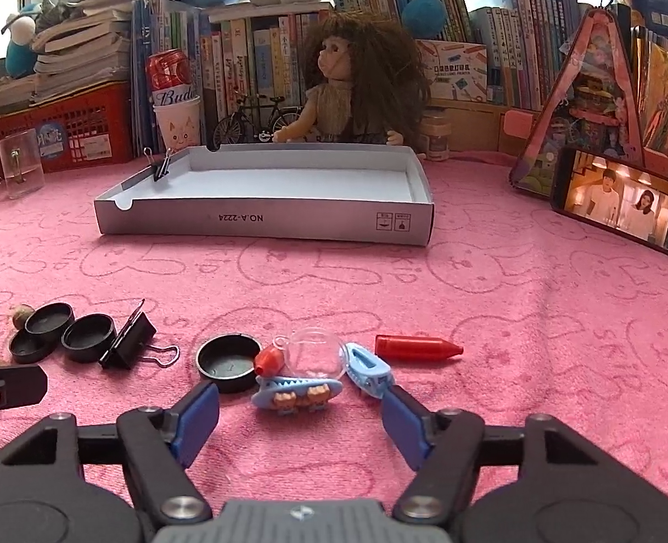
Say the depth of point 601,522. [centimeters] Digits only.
4.4

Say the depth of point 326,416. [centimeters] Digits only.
17.2

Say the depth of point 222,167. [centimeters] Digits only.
52.9

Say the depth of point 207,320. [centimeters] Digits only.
23.2

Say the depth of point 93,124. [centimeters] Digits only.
61.5

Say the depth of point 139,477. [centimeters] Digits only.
6.0

